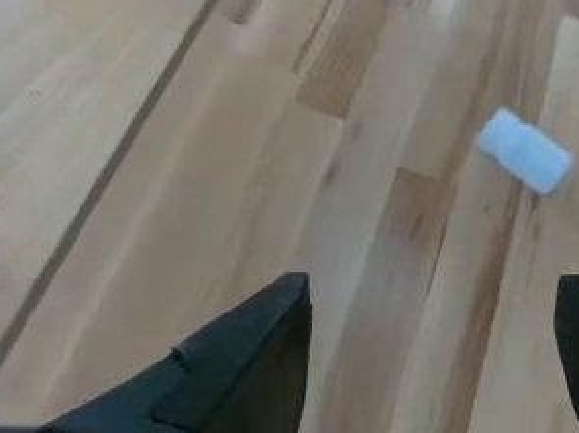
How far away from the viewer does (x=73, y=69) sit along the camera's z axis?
0.856 ft

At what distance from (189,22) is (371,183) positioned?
0.183 metres

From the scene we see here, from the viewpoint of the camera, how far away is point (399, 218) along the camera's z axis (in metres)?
0.410

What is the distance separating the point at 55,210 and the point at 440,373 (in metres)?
0.238

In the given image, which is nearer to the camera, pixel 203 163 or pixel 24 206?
pixel 24 206

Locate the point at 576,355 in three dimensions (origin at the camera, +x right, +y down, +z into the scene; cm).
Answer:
(4.4, 2.1, 9.3)

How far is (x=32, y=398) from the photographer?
0.357 meters

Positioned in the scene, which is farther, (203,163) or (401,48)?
(401,48)

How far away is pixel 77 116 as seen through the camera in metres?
0.254

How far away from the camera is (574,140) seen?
0.443 m

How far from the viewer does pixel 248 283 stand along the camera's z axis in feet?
1.270

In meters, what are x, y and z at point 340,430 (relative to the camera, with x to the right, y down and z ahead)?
(0.030, 0.119, 0.359)

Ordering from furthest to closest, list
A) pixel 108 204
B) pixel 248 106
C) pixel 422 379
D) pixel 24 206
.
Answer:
1. pixel 248 106
2. pixel 108 204
3. pixel 422 379
4. pixel 24 206

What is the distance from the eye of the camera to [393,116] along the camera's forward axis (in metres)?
0.439

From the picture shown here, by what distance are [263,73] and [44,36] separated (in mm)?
199

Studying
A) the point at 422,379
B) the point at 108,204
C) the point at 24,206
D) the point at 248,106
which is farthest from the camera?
the point at 248,106

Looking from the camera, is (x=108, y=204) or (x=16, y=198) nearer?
(x=16, y=198)

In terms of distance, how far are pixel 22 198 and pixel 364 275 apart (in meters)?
0.212

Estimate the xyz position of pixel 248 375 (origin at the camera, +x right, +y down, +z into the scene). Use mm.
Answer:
(-4, 18, 73)

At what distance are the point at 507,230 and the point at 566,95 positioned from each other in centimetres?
13.0

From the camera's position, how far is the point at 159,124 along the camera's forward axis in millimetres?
424

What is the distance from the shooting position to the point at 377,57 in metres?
0.459

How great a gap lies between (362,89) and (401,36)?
0.197 feet
